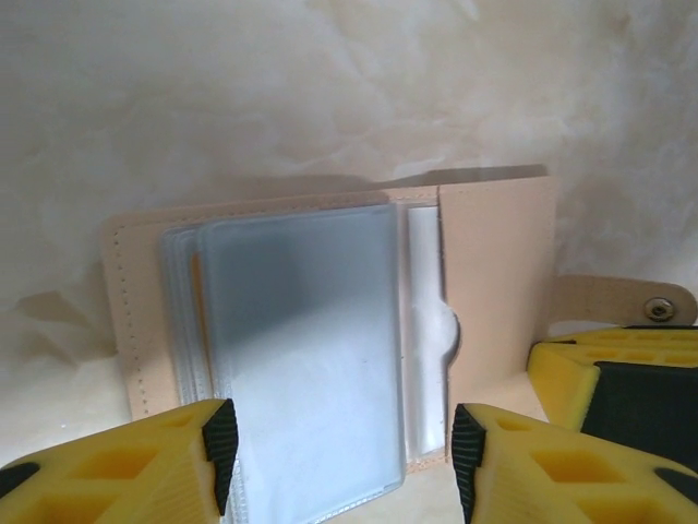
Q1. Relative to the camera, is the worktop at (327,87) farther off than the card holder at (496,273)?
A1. No

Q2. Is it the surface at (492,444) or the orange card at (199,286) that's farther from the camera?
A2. The orange card at (199,286) is more distant.

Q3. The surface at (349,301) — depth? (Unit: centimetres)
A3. 13.1 centimetres, roughly.

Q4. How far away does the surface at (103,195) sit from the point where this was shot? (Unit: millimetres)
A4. Estimated at 106 millimetres.

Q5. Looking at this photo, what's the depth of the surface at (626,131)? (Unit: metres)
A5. Roughly 0.192 metres from the viewpoint.

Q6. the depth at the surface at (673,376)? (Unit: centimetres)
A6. The surface at (673,376) sits about 12.5 centimetres away.

